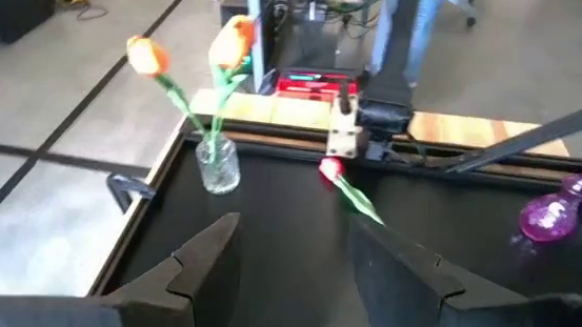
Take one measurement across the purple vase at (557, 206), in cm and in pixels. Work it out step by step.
Actual span ≈ 6.5 cm
Opposite edges: (549, 194), (574, 230)
Span in the image = √((574 - 549)² + (230 - 194)²) = 44 px
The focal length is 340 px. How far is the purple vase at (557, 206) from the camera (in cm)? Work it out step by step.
Distance = focal length · actual span / span in the image = 340 · 6.5 / 44 = 50.2 cm
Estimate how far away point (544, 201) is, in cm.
48.7
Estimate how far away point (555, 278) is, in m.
0.476
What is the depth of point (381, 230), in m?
0.091
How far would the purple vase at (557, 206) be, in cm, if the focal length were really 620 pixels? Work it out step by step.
Distance = focal length · actual span / span in the image = 620 · 6.5 / 44 = 91.6 cm
